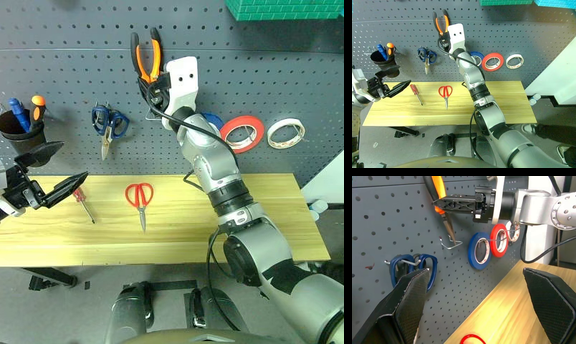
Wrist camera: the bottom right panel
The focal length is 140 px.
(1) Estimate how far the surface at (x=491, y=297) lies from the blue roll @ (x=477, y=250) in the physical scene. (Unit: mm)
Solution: Looks like 196 millimeters.
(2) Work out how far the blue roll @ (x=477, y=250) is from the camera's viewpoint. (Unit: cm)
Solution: I'd say 40.9 centimeters.
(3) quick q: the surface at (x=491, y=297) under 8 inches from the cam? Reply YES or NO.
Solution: NO
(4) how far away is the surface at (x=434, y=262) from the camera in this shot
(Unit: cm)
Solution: The surface at (x=434, y=262) sits about 26.5 centimeters away.
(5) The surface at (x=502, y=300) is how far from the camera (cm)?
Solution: Somewhere near 47.8 centimeters.
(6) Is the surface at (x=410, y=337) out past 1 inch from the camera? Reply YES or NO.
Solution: YES
